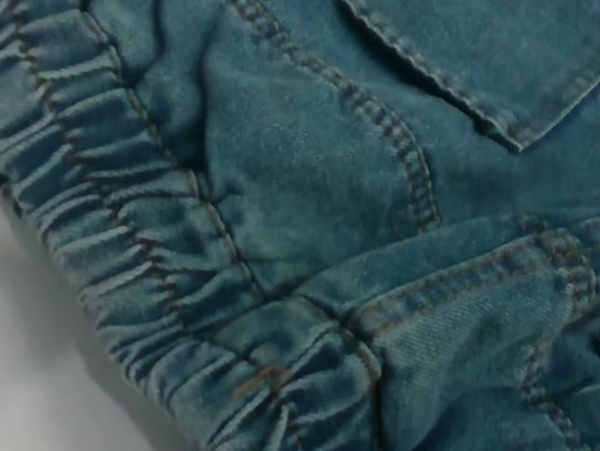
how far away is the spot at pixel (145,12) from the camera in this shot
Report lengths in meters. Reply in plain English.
The depth is 0.330 m.
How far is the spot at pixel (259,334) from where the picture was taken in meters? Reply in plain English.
Roughly 0.280 m.
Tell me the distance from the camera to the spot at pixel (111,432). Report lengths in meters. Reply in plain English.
Depth: 0.288 m.
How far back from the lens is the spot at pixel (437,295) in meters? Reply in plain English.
The depth is 0.291 m.
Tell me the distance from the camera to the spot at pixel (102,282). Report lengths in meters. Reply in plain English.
I'd estimate 0.287 m.
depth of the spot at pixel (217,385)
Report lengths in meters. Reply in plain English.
Depth: 0.265 m.
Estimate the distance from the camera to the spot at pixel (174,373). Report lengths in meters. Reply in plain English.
Close to 0.270 m.
